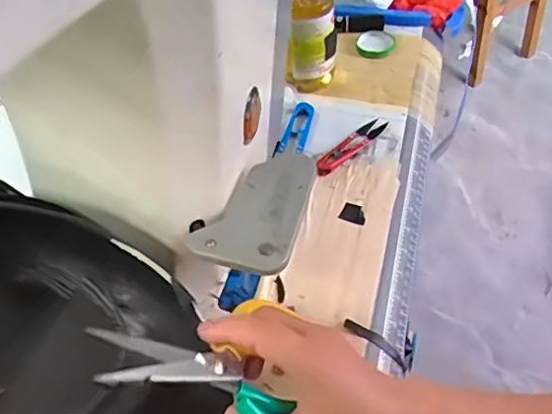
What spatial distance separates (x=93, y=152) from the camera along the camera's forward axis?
0.360 metres

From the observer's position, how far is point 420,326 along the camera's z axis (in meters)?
1.283

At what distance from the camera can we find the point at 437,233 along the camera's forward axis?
1368 mm

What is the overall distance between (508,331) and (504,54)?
3.423 feet

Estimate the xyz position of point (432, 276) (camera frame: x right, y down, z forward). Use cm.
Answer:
(37.2, 16.6, 131.6)

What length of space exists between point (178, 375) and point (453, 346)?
1.074 metres

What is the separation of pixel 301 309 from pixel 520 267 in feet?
3.606

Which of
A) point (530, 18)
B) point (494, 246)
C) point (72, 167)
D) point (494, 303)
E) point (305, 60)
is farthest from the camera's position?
point (530, 18)

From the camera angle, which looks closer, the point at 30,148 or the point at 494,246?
the point at 30,148

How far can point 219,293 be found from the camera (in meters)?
0.469

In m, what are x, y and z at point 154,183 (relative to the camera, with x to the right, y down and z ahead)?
(-0.078, -0.015, 0.371)

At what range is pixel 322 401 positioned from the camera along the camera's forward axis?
0.327m

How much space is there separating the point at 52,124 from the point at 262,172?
147 mm

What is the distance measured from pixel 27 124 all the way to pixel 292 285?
8.95 inches

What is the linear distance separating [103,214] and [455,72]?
1756mm

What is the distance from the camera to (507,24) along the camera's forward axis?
6.147ft

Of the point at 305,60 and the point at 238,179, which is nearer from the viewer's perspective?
the point at 238,179

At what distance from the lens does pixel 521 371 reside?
47.36 inches

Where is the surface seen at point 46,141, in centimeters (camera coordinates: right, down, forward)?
(-14.3, -4.1, 36.6)

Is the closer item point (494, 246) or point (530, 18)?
point (494, 246)

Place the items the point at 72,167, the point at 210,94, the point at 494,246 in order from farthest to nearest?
the point at 494,246, the point at 72,167, the point at 210,94

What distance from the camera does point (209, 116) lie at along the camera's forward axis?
13.50 inches

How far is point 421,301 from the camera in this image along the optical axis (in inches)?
51.56
